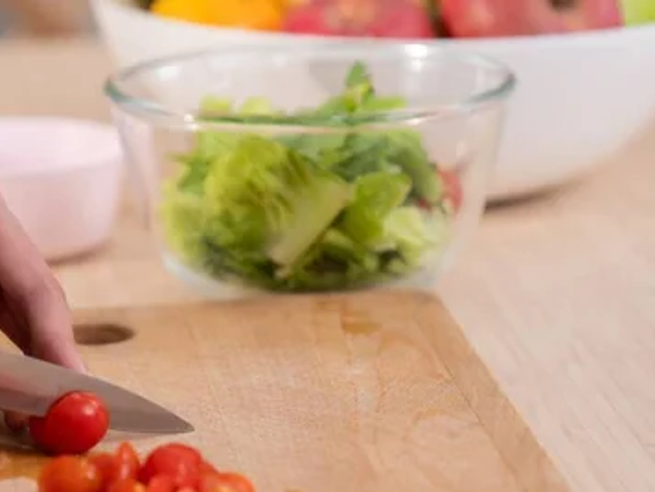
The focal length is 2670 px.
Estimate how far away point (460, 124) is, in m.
1.25
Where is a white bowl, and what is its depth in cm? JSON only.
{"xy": [21, 168], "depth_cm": 139.5}
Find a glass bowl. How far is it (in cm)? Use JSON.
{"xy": [311, 163], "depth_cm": 121.9}
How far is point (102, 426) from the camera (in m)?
1.06
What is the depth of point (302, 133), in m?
1.22
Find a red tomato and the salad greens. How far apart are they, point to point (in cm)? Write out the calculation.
Red tomato: pixel (70, 424), depth ≈ 105.4 cm
Salad greens: pixel (306, 196), depth ≈ 122.1 cm
Difference in the image plane ≈ 14.6 cm
Depth difference = 122.1 - 105.4 = 16.7 cm
Distance = √(difference in the image plane² + depth difference²) = √(14.6² + 16.7²) = 22.2 cm
